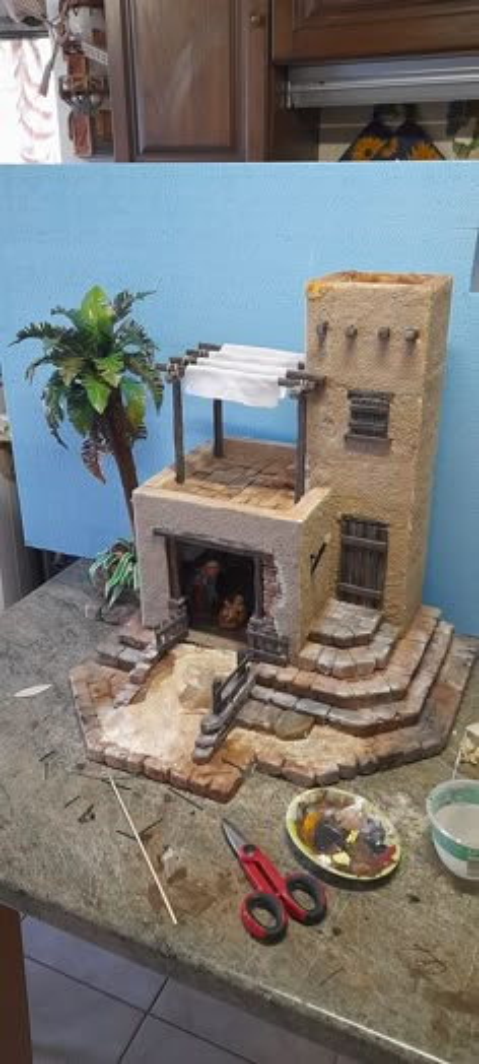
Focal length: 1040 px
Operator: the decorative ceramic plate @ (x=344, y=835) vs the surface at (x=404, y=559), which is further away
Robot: It would be the surface at (x=404, y=559).
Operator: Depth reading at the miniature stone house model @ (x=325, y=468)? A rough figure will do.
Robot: It's about 1.16 meters away.
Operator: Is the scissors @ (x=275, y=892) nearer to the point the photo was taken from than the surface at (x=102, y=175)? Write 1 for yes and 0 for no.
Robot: 1
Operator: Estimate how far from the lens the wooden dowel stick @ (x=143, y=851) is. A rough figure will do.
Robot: Roughly 0.97 meters from the viewpoint.
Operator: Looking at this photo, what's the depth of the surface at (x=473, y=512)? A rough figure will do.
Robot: 1.24 meters, roughly.
